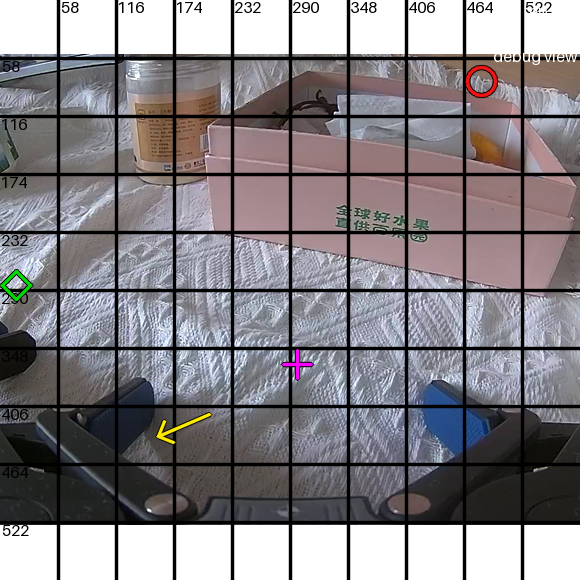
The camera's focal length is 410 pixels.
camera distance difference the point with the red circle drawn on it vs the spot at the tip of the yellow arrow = 22.5 cm
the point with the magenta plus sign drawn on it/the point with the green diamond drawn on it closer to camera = the point with the magenta plus sign drawn on it
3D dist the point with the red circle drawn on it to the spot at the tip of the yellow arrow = 43.3 cm
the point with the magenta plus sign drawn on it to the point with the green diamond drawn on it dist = 17.0 cm
